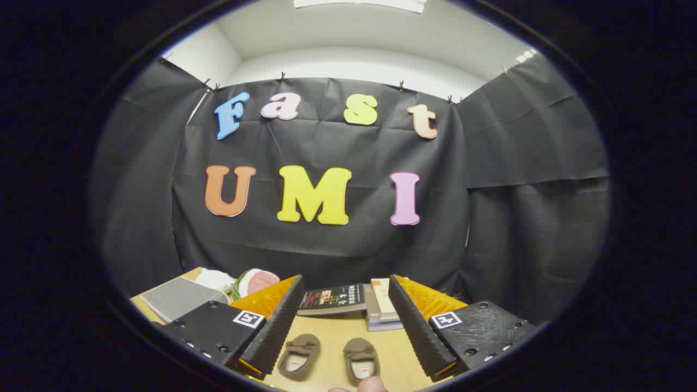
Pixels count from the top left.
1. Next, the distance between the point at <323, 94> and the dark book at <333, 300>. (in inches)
47.1 inches
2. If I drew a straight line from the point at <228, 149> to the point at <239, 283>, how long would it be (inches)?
32.5 inches
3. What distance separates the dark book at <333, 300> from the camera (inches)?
20.4 inches
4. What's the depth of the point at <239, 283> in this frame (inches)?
17.6 inches
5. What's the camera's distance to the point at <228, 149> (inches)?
31.2 inches
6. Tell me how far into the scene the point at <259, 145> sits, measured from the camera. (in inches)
32.3 inches
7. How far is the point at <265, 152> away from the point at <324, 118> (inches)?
15.1 inches
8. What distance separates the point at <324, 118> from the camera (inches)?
34.3 inches
